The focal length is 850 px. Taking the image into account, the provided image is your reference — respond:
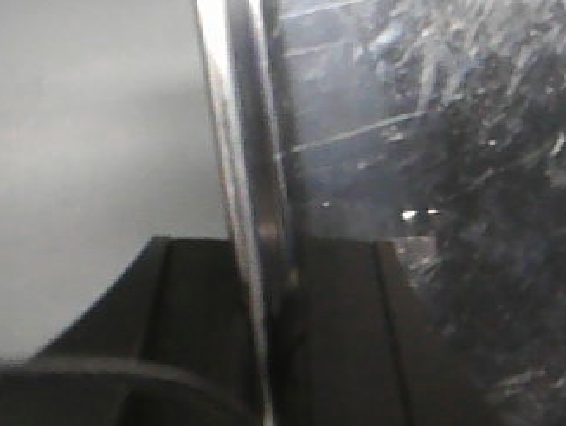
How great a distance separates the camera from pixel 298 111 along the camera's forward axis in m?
0.155

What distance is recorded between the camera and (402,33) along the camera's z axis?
0.147 m

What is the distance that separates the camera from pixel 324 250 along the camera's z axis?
10.9 cm

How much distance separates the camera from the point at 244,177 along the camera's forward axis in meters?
0.129

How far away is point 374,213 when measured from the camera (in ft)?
0.517

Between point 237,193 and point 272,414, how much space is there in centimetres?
3.5

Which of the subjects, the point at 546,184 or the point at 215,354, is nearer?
the point at 215,354

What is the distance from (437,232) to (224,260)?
6.2 centimetres

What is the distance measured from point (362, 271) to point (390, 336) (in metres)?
0.014

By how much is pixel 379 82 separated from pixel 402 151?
0.013 metres

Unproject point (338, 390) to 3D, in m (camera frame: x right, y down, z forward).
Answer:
(0.005, 0.017, 0.084)

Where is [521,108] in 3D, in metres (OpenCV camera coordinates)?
(0.042, -0.019, 0.153)

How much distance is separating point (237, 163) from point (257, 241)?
24 millimetres

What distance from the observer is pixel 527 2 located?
0.149 meters

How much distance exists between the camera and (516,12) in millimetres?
149

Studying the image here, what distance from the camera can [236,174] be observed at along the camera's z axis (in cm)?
13.1

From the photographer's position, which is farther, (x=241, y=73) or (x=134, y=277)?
(x=241, y=73)

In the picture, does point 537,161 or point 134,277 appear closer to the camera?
point 134,277

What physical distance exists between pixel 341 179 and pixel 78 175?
0.829 metres

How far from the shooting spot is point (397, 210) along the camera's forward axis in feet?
0.517

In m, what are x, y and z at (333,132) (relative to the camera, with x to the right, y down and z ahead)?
(0.009, -0.015, 0.155)
